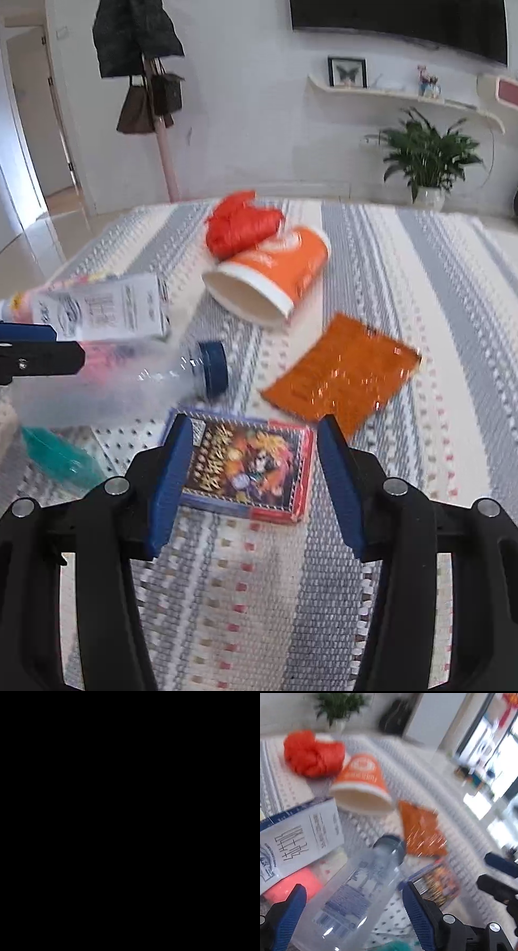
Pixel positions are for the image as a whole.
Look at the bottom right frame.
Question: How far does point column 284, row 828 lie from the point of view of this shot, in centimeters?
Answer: 12.2

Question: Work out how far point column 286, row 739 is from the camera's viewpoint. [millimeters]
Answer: 261

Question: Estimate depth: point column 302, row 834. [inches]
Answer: 5.4

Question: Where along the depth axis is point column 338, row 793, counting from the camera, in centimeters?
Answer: 22.7

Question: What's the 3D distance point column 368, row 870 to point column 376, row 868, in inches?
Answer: 0.3

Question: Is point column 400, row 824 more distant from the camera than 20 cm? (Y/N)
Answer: Y

